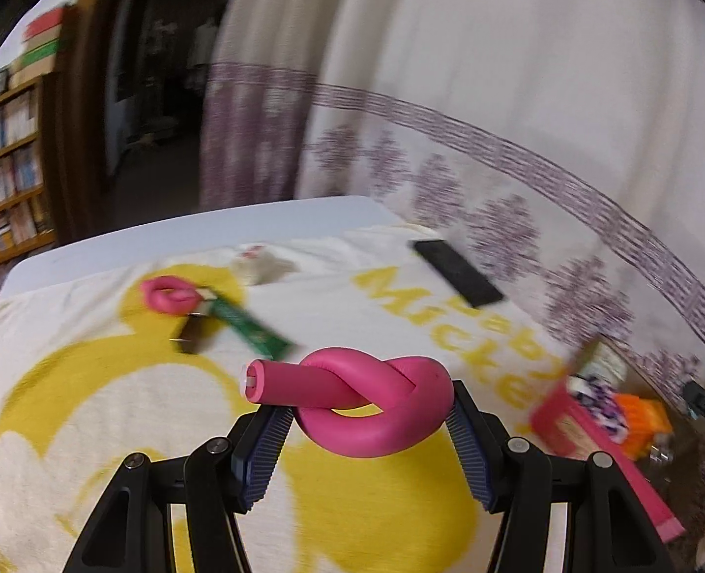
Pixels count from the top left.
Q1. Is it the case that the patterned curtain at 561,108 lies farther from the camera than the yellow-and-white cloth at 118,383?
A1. yes

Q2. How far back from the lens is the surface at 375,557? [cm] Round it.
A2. approximately 14 centimetres

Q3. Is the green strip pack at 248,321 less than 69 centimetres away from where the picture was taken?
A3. yes

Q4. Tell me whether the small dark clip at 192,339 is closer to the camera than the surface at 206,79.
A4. yes

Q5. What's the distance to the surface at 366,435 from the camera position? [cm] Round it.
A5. approximately 9 centimetres

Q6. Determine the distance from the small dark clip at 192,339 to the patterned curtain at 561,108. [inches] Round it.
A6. approximately 20 inches

